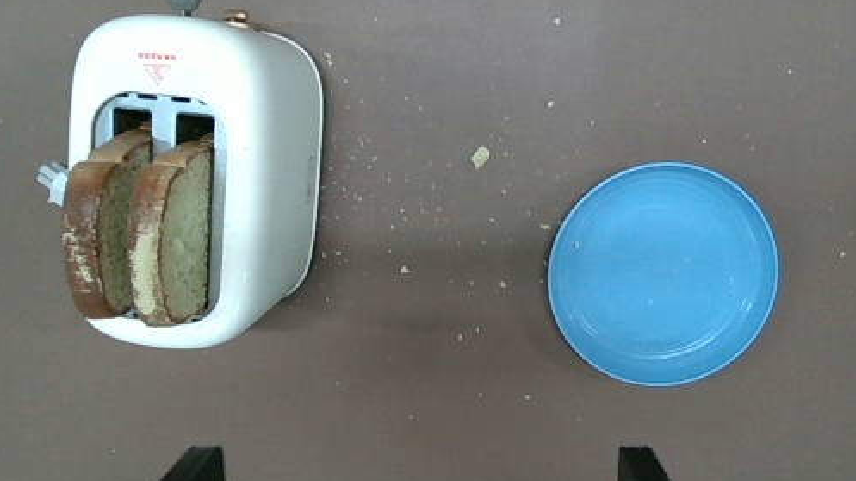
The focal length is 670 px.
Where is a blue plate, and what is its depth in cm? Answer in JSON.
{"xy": [663, 256], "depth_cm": 58.8}
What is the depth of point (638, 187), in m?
0.575
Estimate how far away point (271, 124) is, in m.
0.442
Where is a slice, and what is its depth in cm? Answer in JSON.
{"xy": [171, 204], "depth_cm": 37.8}
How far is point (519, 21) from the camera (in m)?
0.566
